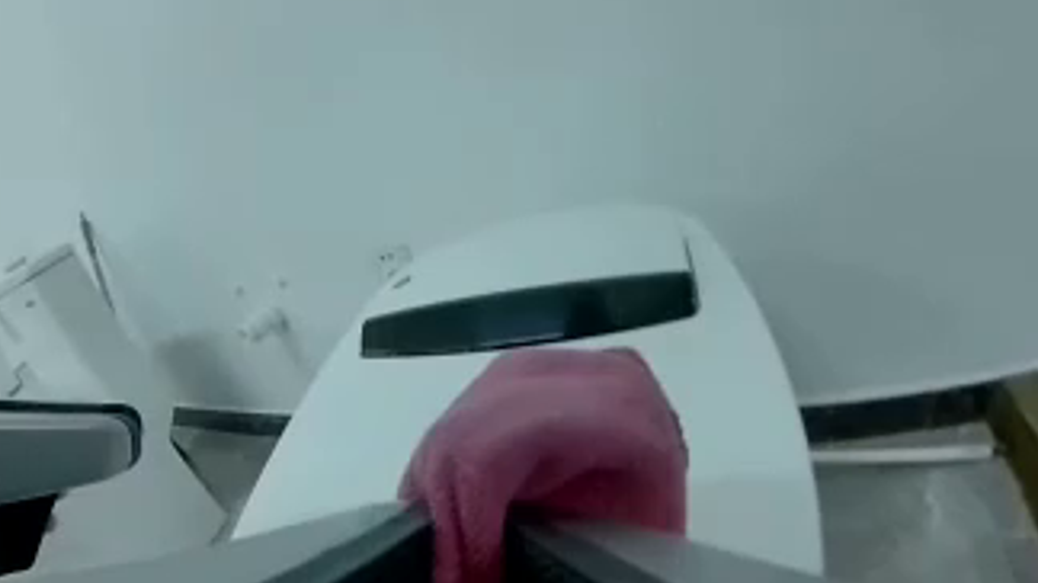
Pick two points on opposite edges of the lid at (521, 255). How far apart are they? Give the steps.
Physical size: about 28.5 cm
Edge pixels: (403, 272), (679, 234)
Apparent size = sqrt((679 - 403)^2 + (272 - 234)^2) = 279 px
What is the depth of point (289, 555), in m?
0.07
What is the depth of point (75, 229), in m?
1.14
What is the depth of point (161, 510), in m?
0.88
